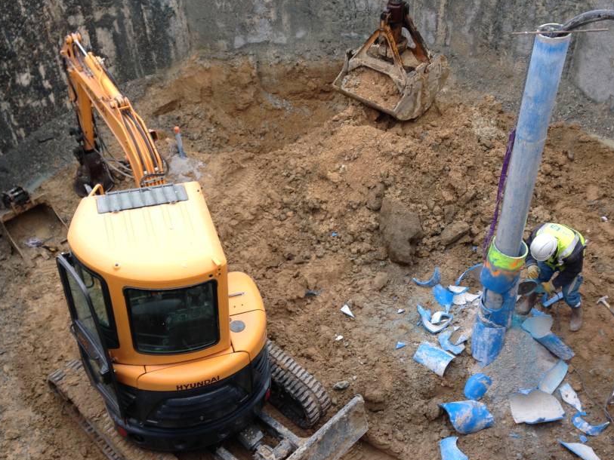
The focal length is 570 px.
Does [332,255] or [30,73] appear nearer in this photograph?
[332,255]

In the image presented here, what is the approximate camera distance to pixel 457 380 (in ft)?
17.5

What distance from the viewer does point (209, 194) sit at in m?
7.66

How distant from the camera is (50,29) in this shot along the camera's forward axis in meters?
8.26

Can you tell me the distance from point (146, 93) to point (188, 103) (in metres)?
0.70

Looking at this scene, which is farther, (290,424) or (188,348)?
(290,424)

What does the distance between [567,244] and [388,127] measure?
10.3ft

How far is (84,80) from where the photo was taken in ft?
20.2

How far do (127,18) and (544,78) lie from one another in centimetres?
732

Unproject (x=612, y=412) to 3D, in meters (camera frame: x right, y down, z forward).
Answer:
(2.70, 1.62, 5.01)

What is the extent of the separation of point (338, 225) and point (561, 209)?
2722 mm

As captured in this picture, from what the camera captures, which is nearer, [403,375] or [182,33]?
[403,375]

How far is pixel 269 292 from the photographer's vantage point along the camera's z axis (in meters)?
6.39

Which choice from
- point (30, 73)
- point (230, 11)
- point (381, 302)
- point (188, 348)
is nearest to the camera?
point (188, 348)

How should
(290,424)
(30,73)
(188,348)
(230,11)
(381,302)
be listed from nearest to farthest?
(188,348), (290,424), (381,302), (30,73), (230,11)

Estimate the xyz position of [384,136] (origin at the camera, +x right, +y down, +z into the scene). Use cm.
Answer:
(97, -116, 707)

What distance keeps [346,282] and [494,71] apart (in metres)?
4.84

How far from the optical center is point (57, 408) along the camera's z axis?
18.1ft

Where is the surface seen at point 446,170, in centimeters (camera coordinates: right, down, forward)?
(167, -71, 678)

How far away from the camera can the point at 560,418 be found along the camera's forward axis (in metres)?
4.97

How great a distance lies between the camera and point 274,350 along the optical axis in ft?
18.0

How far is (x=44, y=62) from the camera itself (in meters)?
8.21

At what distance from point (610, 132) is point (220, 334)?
6.32 meters
